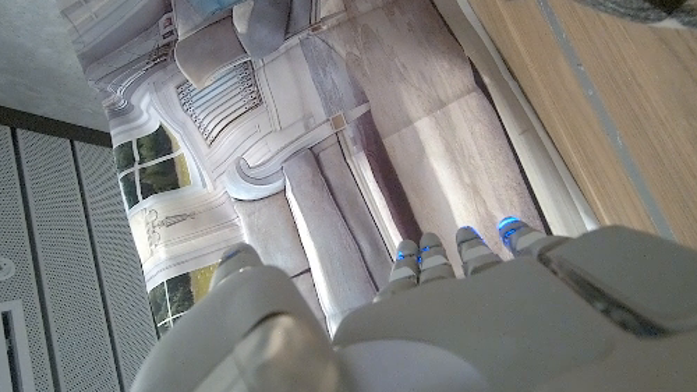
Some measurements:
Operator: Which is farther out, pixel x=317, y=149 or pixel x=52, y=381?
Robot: Looks like pixel x=52, y=381.
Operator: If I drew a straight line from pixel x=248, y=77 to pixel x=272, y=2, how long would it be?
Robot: About 17.3 cm, straight-line.
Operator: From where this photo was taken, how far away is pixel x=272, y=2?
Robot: That's 66.0 cm.
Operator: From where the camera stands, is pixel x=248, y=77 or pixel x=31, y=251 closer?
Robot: Pixel x=248, y=77, I think.
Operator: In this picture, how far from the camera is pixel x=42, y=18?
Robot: About 98.9 cm.
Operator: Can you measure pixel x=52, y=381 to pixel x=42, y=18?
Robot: It's about 108.0 cm.
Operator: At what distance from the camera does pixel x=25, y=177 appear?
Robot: Maybe 118.4 cm.
